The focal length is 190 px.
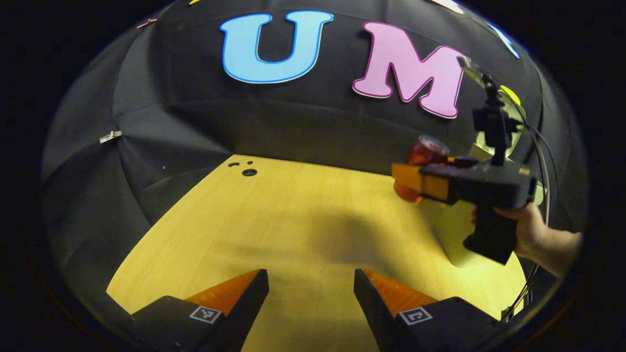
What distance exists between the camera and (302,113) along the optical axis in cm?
54.2

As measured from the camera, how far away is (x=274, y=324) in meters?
0.184

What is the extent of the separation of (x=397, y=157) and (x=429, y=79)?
1.097 ft

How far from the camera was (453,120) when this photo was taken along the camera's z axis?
1.505 ft

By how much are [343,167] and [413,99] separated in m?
0.372

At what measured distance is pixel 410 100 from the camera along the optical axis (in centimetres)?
45.8

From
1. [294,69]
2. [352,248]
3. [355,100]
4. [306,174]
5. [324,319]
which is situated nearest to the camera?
[324,319]

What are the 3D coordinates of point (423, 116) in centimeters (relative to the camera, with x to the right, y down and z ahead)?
(34.8, -22.3, 48.2)

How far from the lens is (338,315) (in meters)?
0.211

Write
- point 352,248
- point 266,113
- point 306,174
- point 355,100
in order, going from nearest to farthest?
point 352,248 → point 355,100 → point 266,113 → point 306,174

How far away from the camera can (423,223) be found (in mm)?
455

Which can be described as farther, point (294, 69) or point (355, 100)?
point (355, 100)

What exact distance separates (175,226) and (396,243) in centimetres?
53.8

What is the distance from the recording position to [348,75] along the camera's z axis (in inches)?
17.55

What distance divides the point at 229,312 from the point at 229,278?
0.237m

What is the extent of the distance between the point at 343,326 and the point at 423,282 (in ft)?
0.667

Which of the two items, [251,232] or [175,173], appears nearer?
[251,232]

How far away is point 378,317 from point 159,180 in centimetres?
81.7

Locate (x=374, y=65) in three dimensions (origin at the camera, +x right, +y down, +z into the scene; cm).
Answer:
(17.1, -36.1, 41.1)

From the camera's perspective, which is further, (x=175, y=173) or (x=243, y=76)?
(x=175, y=173)

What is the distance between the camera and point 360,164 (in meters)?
0.651

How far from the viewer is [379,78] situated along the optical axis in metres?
0.435

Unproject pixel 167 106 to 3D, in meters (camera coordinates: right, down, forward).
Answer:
(-0.541, -0.316, 0.486)
